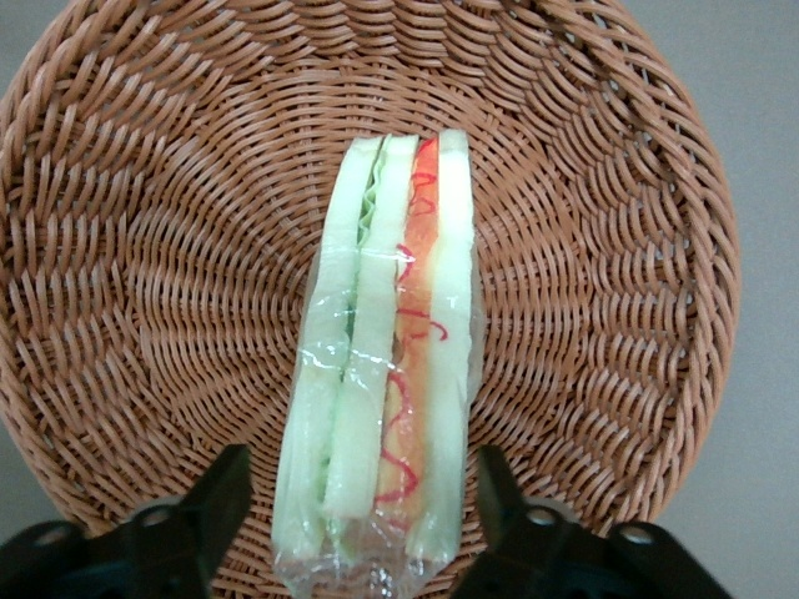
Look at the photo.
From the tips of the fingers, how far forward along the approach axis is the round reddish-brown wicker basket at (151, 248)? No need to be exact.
7 centimetres more.
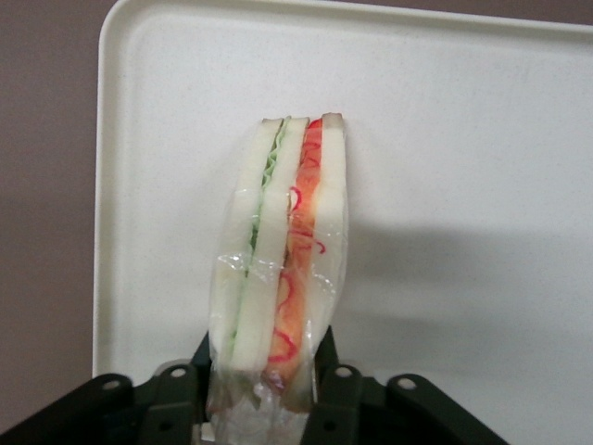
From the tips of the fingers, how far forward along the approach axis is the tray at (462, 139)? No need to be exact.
5 centimetres more.
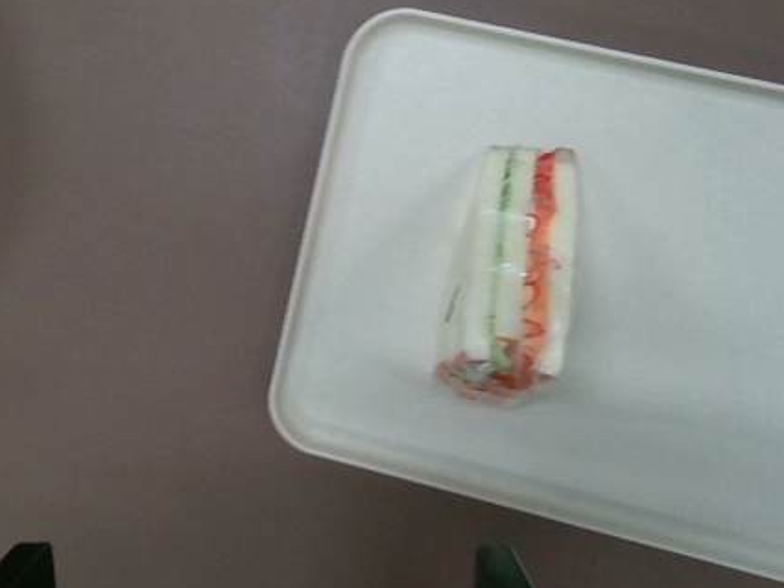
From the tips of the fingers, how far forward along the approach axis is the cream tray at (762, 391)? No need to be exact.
24 centimetres more.
